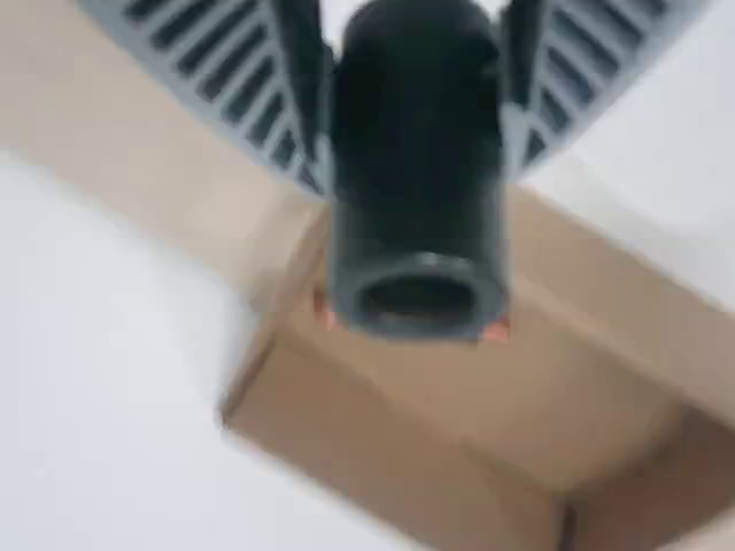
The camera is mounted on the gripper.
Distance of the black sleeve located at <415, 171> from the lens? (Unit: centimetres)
10.5
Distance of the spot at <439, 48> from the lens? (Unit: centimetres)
11.4
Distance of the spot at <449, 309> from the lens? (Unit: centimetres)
11.9
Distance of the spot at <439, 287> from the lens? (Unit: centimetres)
12.0
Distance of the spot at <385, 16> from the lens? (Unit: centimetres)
12.0
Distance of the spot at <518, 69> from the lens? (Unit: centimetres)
10.0
